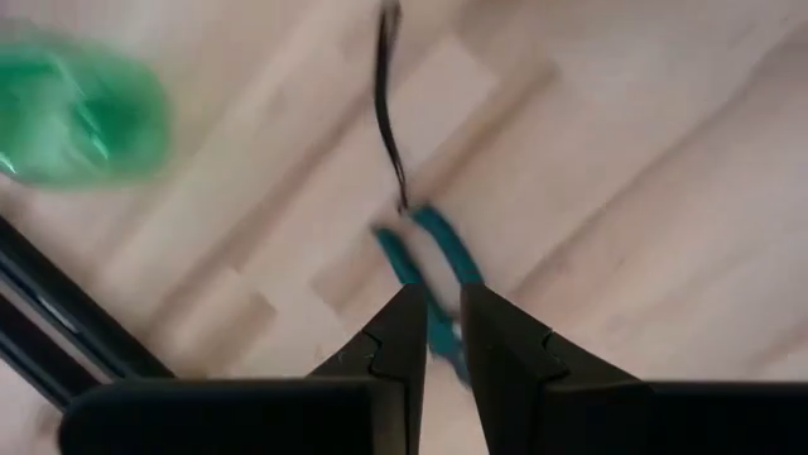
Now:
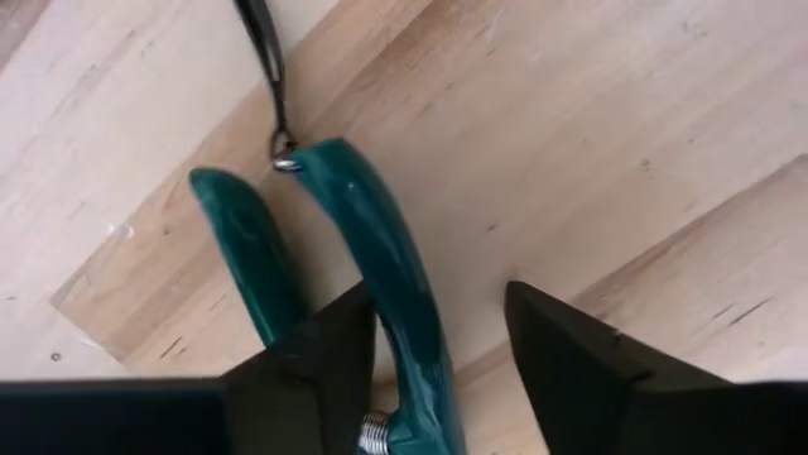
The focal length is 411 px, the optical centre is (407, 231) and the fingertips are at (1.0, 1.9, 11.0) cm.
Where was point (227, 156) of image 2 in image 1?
[379, 211]
